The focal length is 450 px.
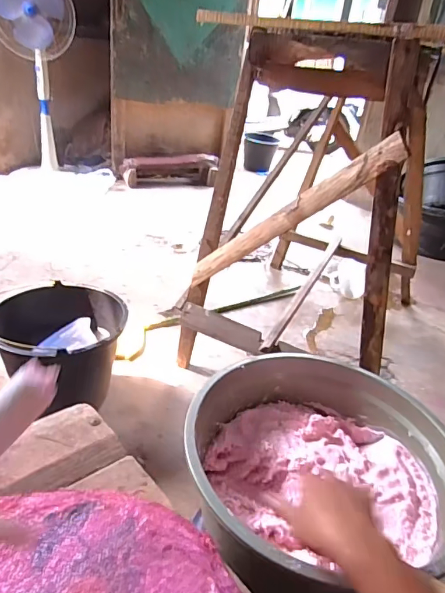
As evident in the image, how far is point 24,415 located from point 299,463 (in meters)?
0.51

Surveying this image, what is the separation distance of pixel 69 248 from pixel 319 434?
5.060ft

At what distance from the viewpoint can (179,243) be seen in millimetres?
2111

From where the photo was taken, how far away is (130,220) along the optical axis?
2.32 meters

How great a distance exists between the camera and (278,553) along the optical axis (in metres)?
0.51

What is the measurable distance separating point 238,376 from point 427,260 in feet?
4.64

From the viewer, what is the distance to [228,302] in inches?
64.47

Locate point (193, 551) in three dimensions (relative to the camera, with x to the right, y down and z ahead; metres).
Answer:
(-0.032, 0.288, 0.503)

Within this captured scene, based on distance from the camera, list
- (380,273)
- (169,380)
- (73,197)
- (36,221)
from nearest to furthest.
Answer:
(380,273)
(169,380)
(36,221)
(73,197)

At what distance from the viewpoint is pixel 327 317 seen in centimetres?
165.3

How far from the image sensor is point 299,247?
2032 millimetres

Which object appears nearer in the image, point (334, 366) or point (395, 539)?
point (395, 539)

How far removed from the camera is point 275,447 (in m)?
0.75

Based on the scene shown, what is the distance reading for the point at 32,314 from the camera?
1.13 m

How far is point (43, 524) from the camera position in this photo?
505 mm

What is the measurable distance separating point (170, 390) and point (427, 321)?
1.05 meters

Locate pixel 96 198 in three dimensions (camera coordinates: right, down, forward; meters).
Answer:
(-0.728, -0.563, 2.578)

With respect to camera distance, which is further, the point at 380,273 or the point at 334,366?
the point at 380,273

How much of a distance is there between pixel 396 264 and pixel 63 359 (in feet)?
4.13

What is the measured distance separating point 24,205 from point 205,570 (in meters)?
2.35

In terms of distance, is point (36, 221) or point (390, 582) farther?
point (36, 221)

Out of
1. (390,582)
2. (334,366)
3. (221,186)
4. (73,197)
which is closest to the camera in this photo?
(390,582)

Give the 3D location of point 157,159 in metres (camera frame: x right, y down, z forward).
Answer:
(-0.395, -0.830, 2.716)
